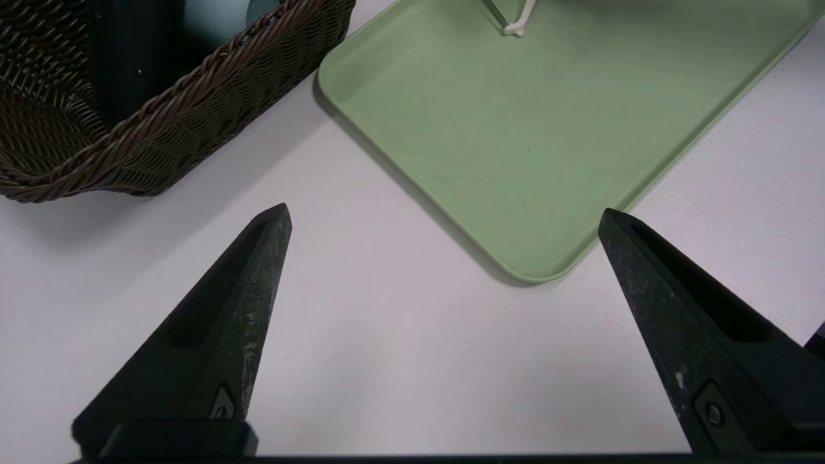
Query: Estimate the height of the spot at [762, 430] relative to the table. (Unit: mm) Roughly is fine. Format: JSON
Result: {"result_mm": 227}
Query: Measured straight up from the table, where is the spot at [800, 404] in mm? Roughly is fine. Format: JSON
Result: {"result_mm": 231}
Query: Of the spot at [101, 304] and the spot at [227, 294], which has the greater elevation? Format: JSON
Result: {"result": "spot at [227, 294]"}
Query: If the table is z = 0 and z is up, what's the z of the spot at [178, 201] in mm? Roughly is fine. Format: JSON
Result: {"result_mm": 0}
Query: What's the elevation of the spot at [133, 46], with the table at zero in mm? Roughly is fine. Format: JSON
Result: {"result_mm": 90}
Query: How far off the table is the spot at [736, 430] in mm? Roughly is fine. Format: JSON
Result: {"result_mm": 221}
